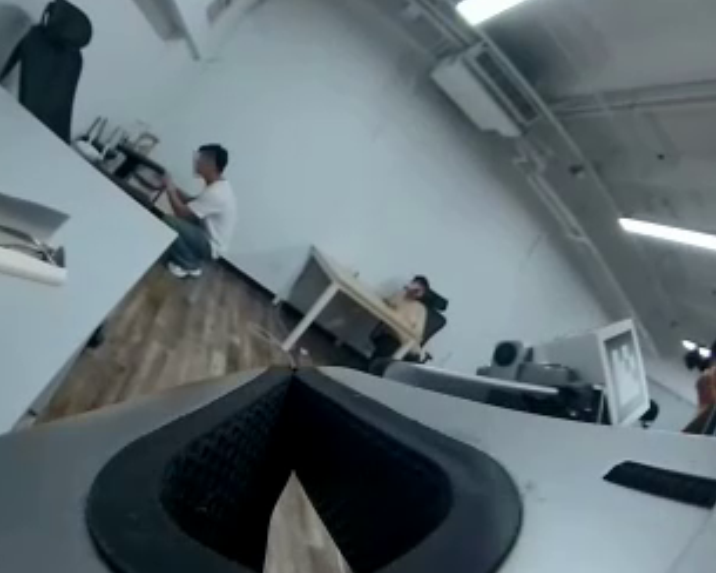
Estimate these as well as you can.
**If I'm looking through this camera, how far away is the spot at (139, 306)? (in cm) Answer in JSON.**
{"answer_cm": 179.1}

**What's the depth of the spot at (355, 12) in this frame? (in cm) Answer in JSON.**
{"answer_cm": 279.8}

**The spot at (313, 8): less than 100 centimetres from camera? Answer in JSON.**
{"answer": false}

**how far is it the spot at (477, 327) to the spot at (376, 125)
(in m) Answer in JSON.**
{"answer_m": 2.723}

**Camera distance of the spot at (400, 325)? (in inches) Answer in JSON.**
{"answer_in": 132.2}

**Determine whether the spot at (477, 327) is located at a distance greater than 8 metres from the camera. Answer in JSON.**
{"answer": false}

